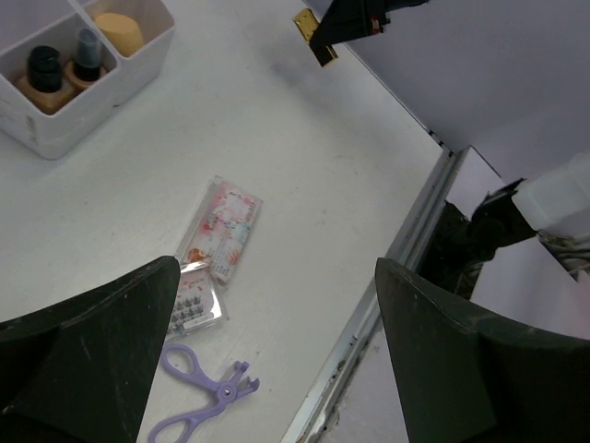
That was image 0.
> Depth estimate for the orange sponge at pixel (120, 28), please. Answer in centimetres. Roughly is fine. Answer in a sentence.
Seen from the camera, the orange sponge at pixel (120, 28) lies at a depth of 34 centimeters.
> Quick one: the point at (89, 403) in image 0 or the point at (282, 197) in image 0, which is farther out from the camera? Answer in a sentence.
Between the point at (89, 403) in image 0 and the point at (282, 197) in image 0, the one that lies farther from the camera is the point at (282, 197) in image 0.
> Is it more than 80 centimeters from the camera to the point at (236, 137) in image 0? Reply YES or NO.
NO.
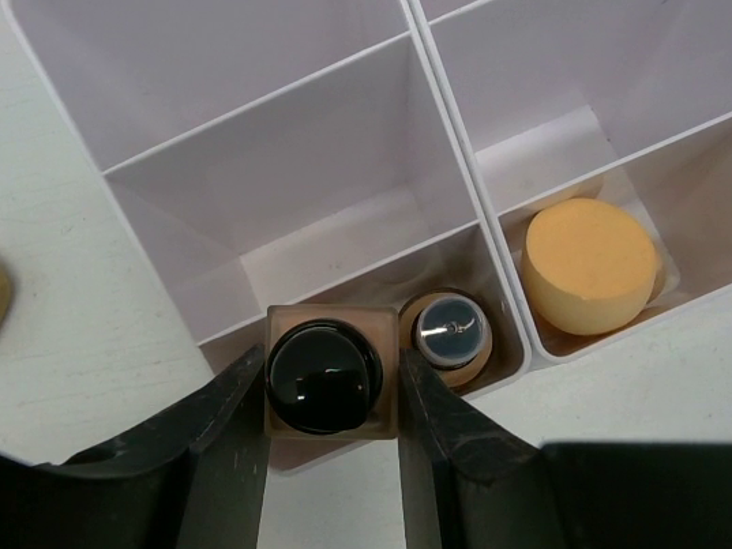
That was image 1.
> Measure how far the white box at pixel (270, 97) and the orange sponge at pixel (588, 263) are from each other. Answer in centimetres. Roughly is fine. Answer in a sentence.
The distance separating the white box at pixel (270, 97) and the orange sponge at pixel (588, 263) is roughly 11 centimeters.
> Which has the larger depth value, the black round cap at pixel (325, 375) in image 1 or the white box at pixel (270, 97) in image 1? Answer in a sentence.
Comparing how far the black round cap at pixel (325, 375) in image 1 and the white box at pixel (270, 97) in image 1 are from the camera, the farther is the white box.
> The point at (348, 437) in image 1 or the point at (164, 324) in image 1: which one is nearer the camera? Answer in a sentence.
The point at (348, 437) in image 1 and the point at (164, 324) in image 1 differ in depth, and the closer of them is the point at (348, 437) in image 1.
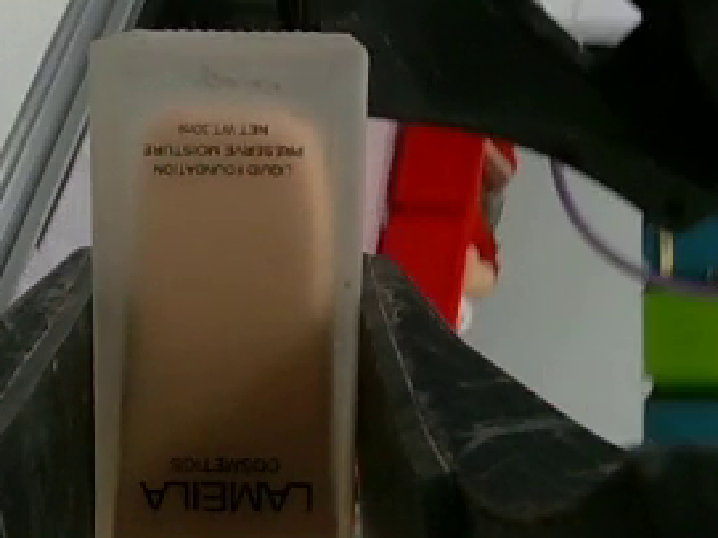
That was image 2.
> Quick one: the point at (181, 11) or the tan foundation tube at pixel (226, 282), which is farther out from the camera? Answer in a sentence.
Of the two, the tan foundation tube at pixel (226, 282) and the point at (181, 11), the farther is the point at (181, 11).
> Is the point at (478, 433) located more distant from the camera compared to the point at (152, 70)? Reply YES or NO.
NO.
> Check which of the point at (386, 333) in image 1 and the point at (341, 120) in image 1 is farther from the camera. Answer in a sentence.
Of the point at (386, 333) in image 1 and the point at (341, 120) in image 1, the camera is farther from the point at (341, 120) in image 1.
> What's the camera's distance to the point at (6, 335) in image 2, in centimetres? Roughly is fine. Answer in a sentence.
In camera coordinates, the point at (6, 335) in image 2 has a depth of 11 centimeters.
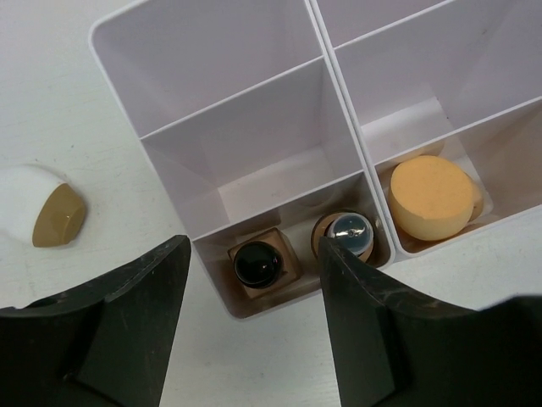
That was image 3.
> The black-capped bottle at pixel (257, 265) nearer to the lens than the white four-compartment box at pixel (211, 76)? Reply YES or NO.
YES.
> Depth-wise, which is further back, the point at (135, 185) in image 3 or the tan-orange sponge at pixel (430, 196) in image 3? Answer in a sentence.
Checking the point at (135, 185) in image 3 against the tan-orange sponge at pixel (430, 196) in image 3, the farther from the camera turns out to be the point at (135, 185) in image 3.
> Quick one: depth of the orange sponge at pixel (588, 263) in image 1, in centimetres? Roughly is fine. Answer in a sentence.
The estimated depth of the orange sponge at pixel (588, 263) in image 1 from the camera is 16 centimeters.
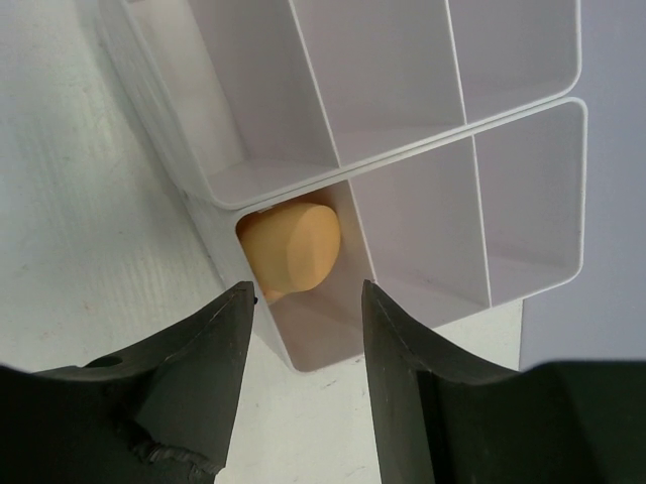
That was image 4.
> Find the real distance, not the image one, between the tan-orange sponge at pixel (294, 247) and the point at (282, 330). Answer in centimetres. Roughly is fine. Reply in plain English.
Straight-line distance, the tan-orange sponge at pixel (294, 247) to the point at (282, 330): 8 centimeters.
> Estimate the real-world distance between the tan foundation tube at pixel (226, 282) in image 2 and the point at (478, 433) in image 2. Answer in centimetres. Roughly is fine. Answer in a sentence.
Measured point to point, the tan foundation tube at pixel (226, 282) in image 2 and the point at (478, 433) in image 2 are 4 centimeters apart.
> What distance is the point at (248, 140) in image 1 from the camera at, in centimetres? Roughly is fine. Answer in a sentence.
The distance between the lens and the point at (248, 140) in image 1 is 16 centimeters.
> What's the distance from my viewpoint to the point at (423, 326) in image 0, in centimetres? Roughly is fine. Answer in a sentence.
The camera is separated from the point at (423, 326) in image 0 by 10 centimeters.
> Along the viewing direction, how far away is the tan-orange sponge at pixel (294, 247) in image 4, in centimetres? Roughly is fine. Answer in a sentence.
In camera coordinates, the tan-orange sponge at pixel (294, 247) in image 4 has a depth of 17 centimeters.
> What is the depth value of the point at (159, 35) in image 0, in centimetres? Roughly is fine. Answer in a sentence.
The point at (159, 35) in image 0 lies at roughly 37 centimeters from the camera.
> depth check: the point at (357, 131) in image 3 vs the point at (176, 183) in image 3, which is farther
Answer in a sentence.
Out of the point at (357, 131) in image 3 and the point at (176, 183) in image 3, the one further from the camera is the point at (176, 183) in image 3.
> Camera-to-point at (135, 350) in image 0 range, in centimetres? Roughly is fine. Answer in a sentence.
The camera is separated from the point at (135, 350) in image 0 by 11 centimeters.
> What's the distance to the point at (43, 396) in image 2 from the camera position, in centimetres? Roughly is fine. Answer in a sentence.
As far as I can tell, the point at (43, 396) in image 2 is 10 centimeters from the camera.
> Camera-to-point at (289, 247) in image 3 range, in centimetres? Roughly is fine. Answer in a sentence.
The point at (289, 247) in image 3 lies at roughly 19 centimeters from the camera.
